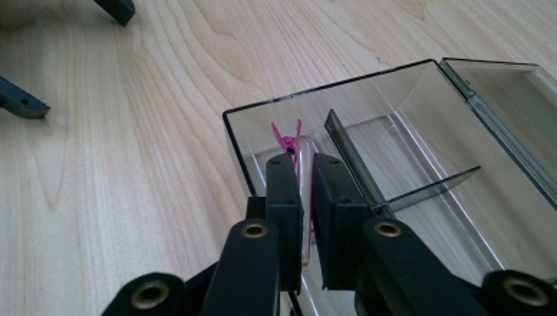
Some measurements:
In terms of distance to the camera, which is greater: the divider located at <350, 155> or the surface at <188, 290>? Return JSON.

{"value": "divider located at <350, 155>"}

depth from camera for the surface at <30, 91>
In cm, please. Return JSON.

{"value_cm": 19.8}

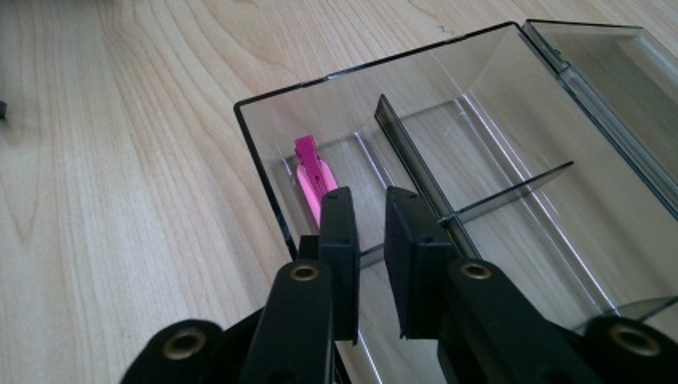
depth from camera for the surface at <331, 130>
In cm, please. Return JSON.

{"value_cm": 15.9}

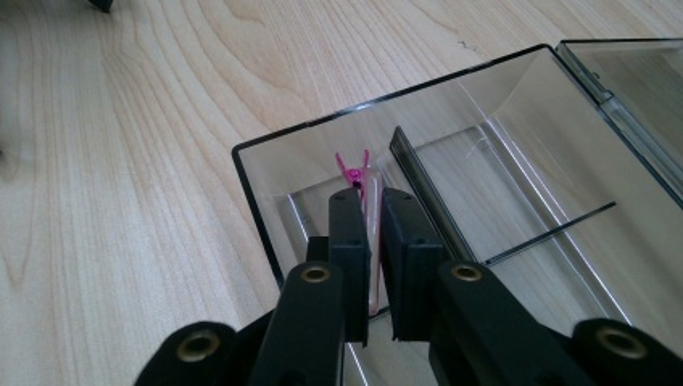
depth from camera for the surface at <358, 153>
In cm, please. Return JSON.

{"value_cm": 14.4}

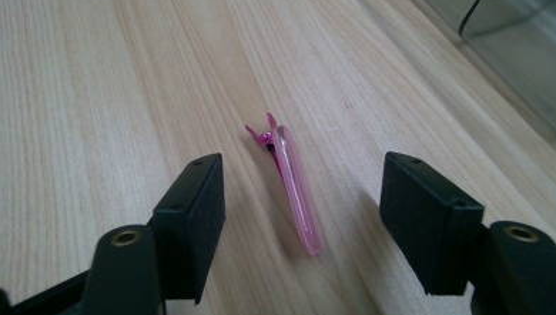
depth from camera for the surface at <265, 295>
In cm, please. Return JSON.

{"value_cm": 9.6}

